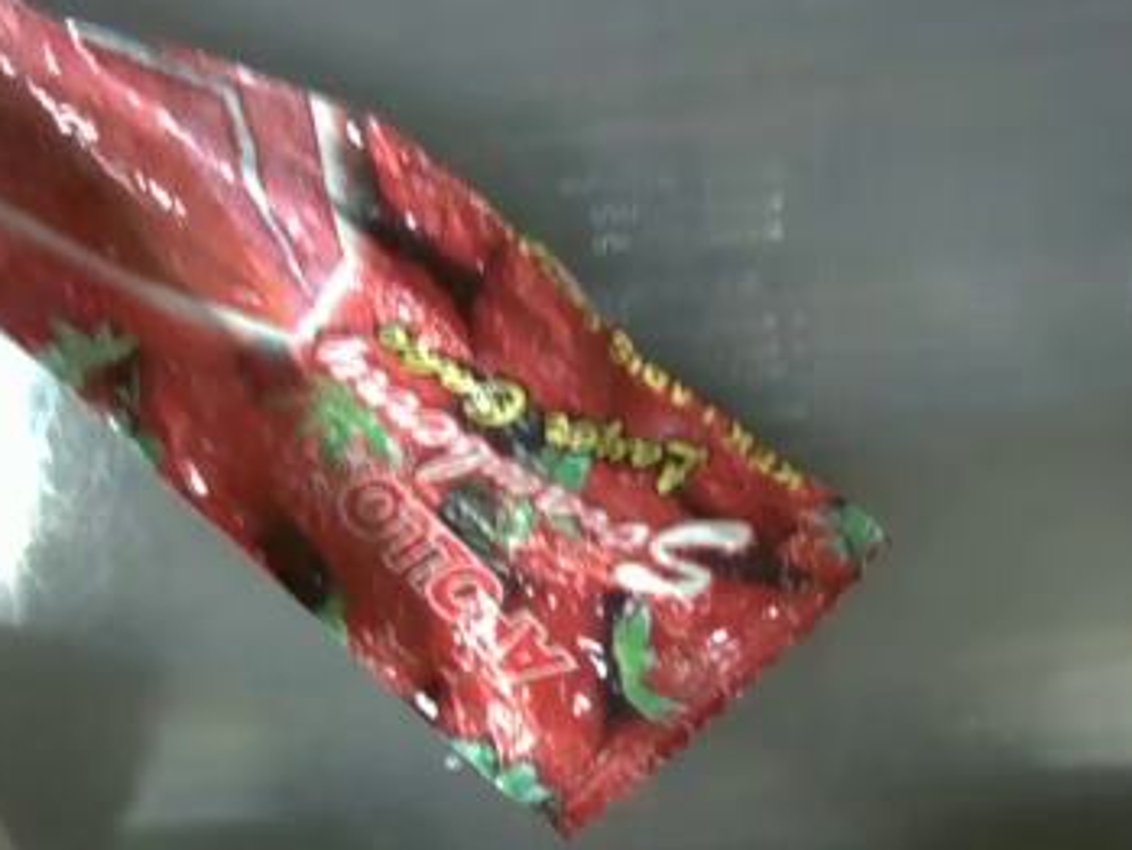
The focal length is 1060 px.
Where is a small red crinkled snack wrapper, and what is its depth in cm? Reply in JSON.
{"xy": [546, 536], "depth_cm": 12.3}
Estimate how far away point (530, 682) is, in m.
0.125
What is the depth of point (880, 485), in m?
0.132
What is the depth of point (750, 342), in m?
0.127
